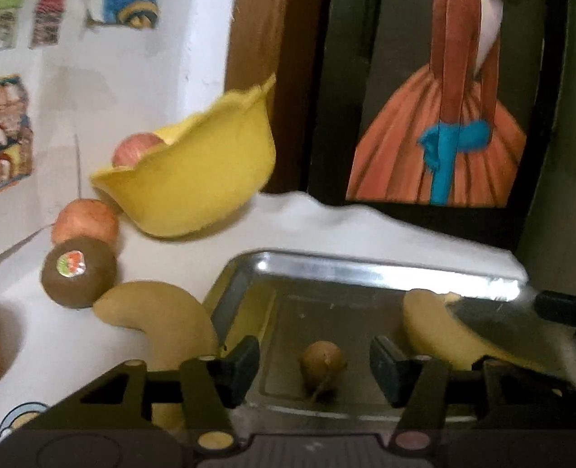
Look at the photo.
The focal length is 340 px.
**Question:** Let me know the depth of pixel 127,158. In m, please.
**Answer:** 0.322 m, roughly.

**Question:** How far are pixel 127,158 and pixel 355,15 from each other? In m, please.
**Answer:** It's about 0.546 m.

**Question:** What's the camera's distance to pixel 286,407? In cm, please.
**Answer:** Somewhere near 17.0 cm.

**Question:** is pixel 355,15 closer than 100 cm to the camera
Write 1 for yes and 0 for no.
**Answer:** 1

